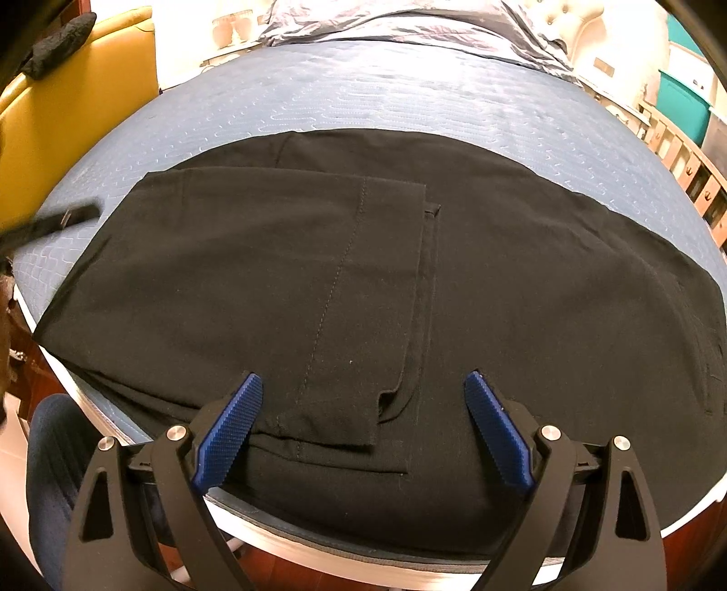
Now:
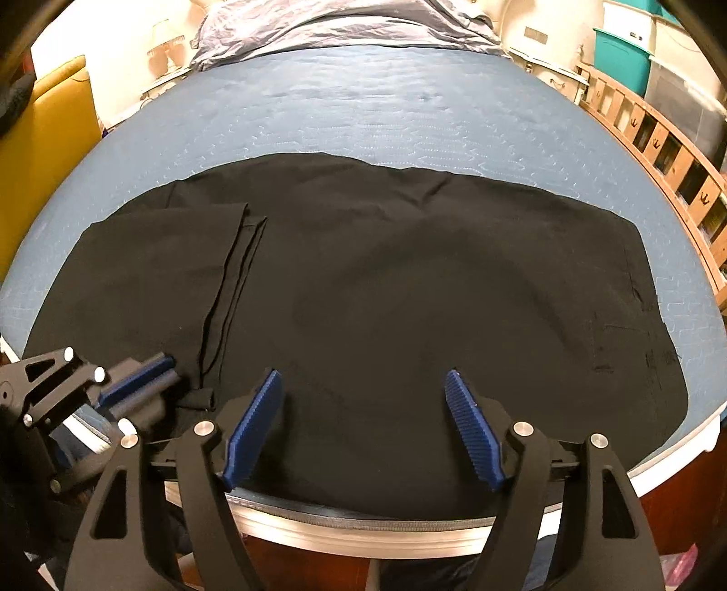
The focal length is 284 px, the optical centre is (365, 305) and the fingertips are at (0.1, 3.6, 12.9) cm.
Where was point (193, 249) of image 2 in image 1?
[347, 230]
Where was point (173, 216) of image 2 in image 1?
[303, 180]
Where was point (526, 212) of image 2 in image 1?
[664, 262]
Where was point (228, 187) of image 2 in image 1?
[379, 158]
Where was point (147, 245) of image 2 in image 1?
[259, 211]
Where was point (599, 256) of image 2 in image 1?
[704, 313]
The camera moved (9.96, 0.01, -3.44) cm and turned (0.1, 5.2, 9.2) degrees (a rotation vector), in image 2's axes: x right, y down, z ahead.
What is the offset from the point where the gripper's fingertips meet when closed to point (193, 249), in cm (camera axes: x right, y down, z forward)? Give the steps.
In image 1: (347, 230)
Lens distortion: too large to triangulate
Depth ≈ 17.8 cm
Right of the camera ≈ -12.7 cm
Down from the camera ≈ -4.1 cm
Offset = (right, down, depth) - fingertips = (-12.7, -4.1, 17.8) - (0.1, 3.6, 12.9) = (-12.8, -7.7, 4.9) cm
Between the fingers? no
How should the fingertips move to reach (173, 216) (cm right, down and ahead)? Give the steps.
In image 1: (303, 180)
Lens distortion: too large to triangulate
Depth ≈ 19.5 cm
Right of the camera ≈ -16.7 cm
Down from the camera ≈ -7.8 cm
Offset = (right, down, depth) - fingertips = (-16.7, -7.8, 19.5) - (0.1, 3.6, 12.9) = (-16.8, -11.4, 6.6) cm
Between the fingers? no
